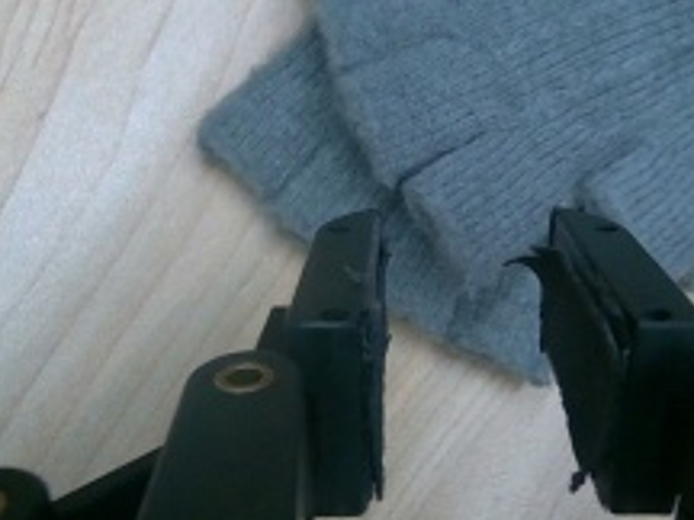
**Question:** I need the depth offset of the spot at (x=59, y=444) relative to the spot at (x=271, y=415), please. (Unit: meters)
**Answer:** ~0.073 metres

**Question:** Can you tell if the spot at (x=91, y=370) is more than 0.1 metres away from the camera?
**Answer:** yes

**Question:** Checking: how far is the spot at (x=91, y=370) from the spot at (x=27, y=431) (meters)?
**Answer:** ~0.016 metres

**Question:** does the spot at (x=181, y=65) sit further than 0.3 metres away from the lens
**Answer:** no

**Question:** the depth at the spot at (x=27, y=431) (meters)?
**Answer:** ~0.143 metres

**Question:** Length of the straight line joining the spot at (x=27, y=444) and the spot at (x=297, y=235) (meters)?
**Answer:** ~0.067 metres

